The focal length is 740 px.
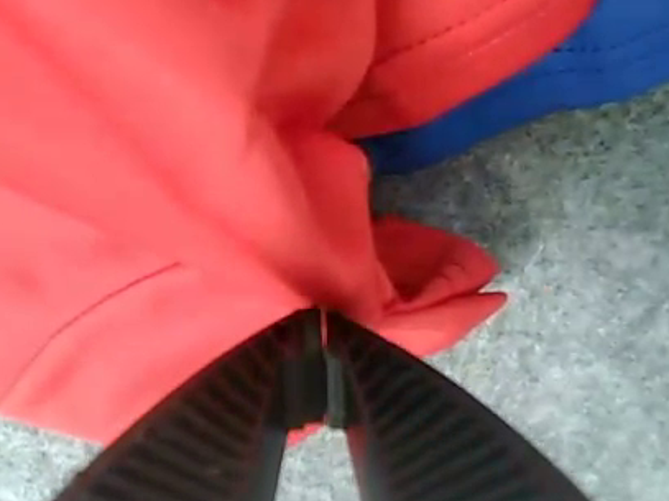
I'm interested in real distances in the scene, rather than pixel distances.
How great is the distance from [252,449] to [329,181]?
0.038m

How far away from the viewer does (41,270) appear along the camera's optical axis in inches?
6.51

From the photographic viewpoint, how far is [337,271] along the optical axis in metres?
0.114

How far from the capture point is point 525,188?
17.0 cm

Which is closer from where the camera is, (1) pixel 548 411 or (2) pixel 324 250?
(2) pixel 324 250

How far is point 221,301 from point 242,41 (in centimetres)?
9.5

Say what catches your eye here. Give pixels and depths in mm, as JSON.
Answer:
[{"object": "red shirt", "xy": [122, 56], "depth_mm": 72}]

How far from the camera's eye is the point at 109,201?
0.111 metres

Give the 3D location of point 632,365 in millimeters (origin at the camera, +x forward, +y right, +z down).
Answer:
(178, 72, 28)

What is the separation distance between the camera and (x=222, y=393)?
0.109 meters

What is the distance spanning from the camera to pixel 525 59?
127 millimetres

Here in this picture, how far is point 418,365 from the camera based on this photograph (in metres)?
0.113

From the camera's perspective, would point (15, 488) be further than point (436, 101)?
Yes

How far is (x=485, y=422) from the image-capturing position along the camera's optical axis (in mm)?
99

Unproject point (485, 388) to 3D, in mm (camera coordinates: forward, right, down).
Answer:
(187, 38, 34)

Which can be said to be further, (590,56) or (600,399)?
(600,399)

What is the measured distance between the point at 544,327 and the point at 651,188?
0.041m

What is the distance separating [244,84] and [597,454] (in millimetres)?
149
